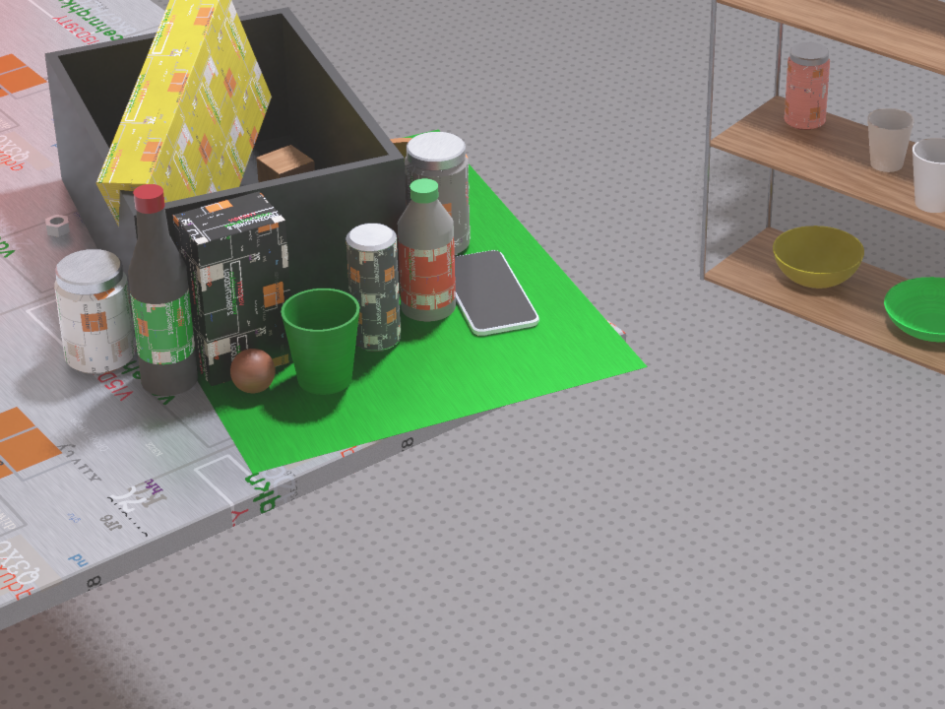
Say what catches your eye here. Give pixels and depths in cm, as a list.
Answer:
- box [189,107]: 257.4 cm
- nut [57,225]: 274.8 cm

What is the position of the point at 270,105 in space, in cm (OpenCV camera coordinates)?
(-24.9, -30.5, 290.4)

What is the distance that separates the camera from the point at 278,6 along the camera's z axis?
5.384 metres

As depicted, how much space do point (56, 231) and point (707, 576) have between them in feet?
4.472

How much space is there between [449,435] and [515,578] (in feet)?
1.291

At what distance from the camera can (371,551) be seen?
3.762 m

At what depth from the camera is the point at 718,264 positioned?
4.433 meters

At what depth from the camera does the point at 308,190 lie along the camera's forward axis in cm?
252.4

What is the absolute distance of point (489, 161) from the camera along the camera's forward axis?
15.694ft

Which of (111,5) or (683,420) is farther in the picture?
(683,420)

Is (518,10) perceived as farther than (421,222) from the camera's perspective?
Yes

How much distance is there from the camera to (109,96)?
281.4 centimetres

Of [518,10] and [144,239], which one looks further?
[518,10]

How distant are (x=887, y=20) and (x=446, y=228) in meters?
1.685

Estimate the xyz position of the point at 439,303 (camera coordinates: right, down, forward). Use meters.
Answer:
(-0.036, -0.055, 2.582)

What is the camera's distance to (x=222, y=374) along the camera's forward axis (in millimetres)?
2495

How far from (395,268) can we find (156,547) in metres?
0.412

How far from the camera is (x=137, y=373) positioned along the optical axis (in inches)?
99.22
